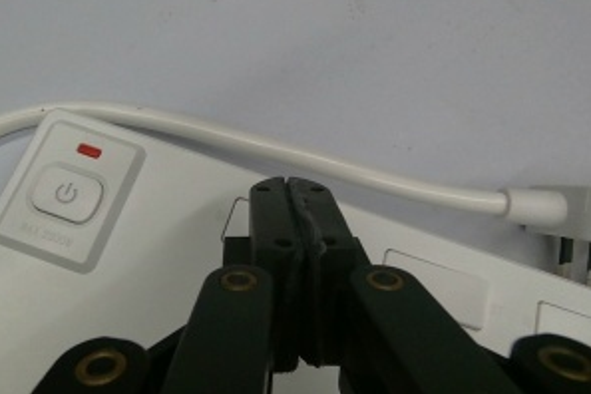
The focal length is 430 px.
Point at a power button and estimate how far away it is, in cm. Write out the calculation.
Position in the image: (68, 192)
Opposite edges: (36, 183), (98, 205)
Size in pixels = sqrt((98 - 36)^2 + (205 - 183)^2) = 66 px
Physical size ≈ 1.8 cm
Depth = focal length * physical size / size in pixels = 430 * 1.8 / 66 = 11.7 cm
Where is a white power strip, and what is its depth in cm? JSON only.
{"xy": [84, 267], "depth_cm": 11.3}
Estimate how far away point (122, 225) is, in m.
0.118
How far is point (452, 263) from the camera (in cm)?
12.0
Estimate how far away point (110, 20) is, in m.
0.168
